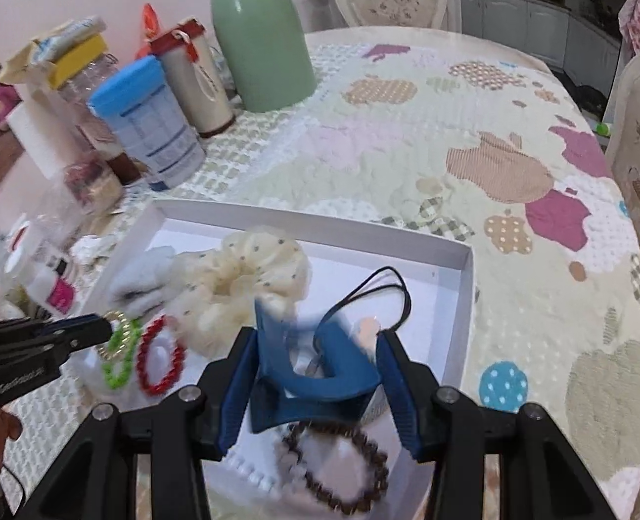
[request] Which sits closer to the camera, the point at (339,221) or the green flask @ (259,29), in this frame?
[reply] The point at (339,221) is closest.
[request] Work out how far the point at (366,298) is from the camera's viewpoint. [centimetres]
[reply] It's roughly 22.8 centimetres from the lens.
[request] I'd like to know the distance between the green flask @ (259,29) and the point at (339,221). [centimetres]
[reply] About 32.0 centimetres.
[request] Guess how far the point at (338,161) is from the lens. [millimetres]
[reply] Maybe 327 millimetres.
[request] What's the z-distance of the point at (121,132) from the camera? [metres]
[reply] Depth: 0.293 metres.
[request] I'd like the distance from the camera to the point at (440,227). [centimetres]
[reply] The camera is 25.1 centimetres from the point at (440,227).
